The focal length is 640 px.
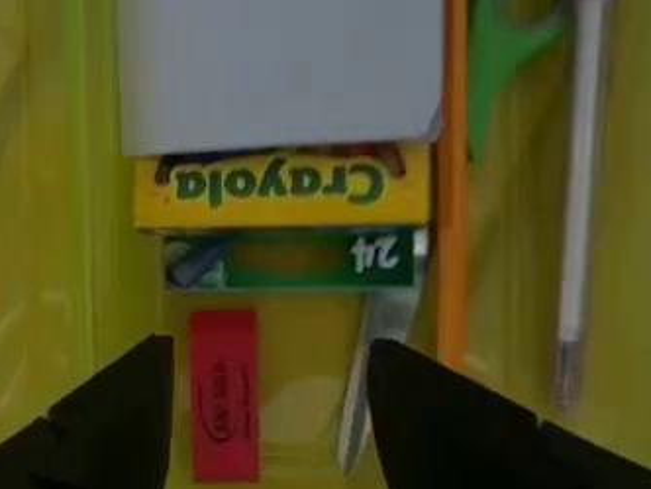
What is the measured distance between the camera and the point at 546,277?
0.684 feet

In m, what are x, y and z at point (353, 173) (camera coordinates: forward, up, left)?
(0.162, 0.017, -0.006)

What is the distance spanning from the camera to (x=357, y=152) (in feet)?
0.53

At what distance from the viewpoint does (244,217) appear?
6.45 inches

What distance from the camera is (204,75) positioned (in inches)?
6.12

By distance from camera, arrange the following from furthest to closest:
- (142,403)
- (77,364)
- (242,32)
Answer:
1. (77,364)
2. (242,32)
3. (142,403)

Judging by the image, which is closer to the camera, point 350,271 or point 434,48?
point 434,48

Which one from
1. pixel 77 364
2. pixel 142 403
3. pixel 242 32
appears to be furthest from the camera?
pixel 77 364

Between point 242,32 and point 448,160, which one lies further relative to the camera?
point 448,160

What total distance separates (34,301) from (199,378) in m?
0.06

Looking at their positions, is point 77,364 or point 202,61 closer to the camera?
point 202,61

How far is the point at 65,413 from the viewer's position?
71 mm

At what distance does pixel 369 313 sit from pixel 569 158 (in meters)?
0.07

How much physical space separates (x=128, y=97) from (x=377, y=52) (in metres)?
0.06

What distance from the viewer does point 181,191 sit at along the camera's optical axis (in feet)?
0.54

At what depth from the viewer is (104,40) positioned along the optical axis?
16.2 cm

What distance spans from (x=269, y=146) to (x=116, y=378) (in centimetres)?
8.7

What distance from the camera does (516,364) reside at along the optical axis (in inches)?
8.19

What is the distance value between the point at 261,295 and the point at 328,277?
2.1 centimetres

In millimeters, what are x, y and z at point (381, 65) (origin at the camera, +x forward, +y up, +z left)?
(156, 42, -13)

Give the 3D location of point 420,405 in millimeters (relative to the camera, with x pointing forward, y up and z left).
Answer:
(86, -21, -12)

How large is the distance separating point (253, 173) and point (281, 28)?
3.5 cm

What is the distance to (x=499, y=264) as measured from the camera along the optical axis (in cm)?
20.6
